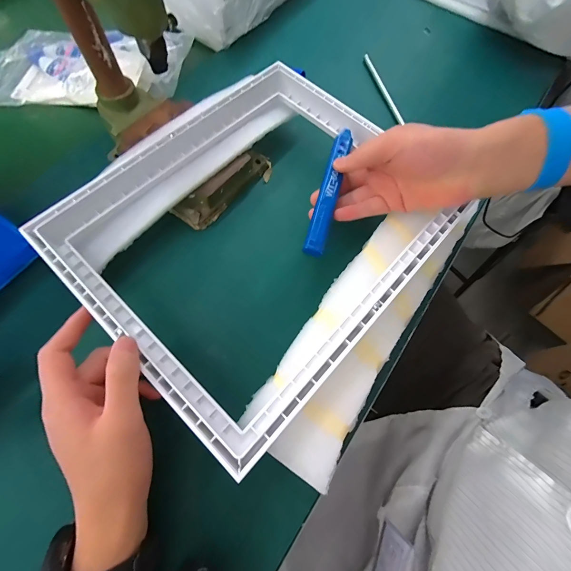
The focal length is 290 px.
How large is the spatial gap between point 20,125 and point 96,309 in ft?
1.10

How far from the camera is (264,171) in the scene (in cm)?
36.5

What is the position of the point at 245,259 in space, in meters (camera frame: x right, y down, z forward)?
(-0.047, -0.030, 0.338)

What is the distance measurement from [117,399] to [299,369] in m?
0.13

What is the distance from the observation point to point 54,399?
196mm

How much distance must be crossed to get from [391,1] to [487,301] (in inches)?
40.27

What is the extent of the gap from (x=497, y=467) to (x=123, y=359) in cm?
31.6

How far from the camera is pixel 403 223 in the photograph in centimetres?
29.9

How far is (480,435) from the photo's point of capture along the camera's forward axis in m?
0.30

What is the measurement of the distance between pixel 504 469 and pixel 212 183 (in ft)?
1.26

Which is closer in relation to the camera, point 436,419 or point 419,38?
point 436,419

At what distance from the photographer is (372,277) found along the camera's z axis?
0.28 metres

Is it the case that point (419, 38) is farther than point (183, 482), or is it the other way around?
point (419, 38)

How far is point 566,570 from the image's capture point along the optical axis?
0.575 feet

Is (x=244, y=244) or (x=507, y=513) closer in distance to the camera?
(x=507, y=513)

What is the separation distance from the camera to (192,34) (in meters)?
0.45

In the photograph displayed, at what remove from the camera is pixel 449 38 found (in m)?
0.49

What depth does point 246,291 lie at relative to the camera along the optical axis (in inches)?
12.93

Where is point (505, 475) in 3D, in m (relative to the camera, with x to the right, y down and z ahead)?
(0.180, 0.156, 0.239)

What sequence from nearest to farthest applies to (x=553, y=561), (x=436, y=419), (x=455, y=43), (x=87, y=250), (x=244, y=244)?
1. (x=553, y=561)
2. (x=87, y=250)
3. (x=244, y=244)
4. (x=436, y=419)
5. (x=455, y=43)

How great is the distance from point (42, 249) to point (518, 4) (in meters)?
0.68

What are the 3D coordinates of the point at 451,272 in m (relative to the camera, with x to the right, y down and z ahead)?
(0.573, -0.043, 1.005)

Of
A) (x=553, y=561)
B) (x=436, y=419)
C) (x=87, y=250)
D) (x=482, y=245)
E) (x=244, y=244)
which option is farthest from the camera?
(x=482, y=245)
